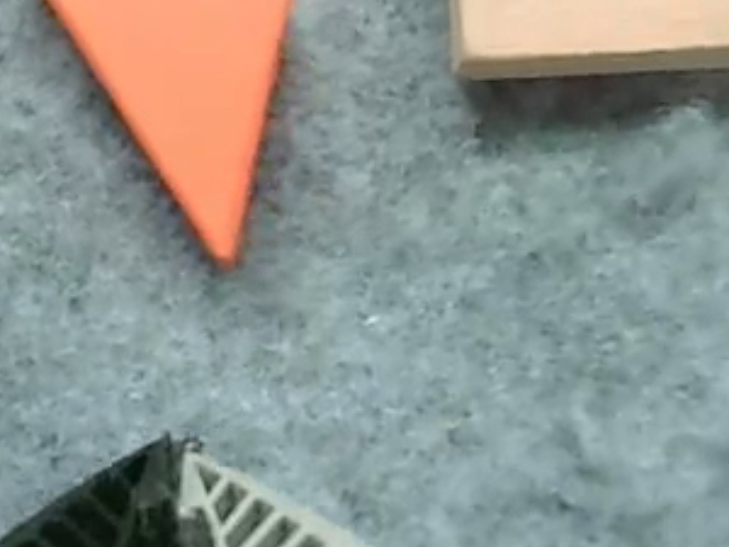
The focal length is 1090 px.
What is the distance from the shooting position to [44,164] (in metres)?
0.14

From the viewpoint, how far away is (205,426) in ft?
0.43

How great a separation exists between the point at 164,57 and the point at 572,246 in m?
0.05

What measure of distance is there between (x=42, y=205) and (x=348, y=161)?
3.9 centimetres

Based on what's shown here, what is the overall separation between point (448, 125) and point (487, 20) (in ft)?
0.05

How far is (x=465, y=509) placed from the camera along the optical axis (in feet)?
0.43

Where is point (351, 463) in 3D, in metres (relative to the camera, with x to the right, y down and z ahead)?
(-0.002, 0.023, 0.132)

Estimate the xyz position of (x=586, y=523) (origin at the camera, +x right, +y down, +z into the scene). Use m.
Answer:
(0.026, 0.029, 0.131)

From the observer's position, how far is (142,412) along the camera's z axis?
0.13 meters

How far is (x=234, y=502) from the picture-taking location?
0.381 feet

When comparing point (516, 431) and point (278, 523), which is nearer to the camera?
point (278, 523)

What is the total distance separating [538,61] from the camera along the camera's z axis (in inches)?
5.20

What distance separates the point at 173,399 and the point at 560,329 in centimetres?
4.7

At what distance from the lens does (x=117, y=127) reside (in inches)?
5.36

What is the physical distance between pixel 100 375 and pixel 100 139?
1.17 inches

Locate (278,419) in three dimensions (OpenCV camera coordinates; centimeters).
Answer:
(-1.0, 1.8, 13.2)

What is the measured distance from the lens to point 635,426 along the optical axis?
133mm

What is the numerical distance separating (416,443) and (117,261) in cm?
4.3

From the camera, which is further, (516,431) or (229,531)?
(516,431)

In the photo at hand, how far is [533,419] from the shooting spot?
0.13m
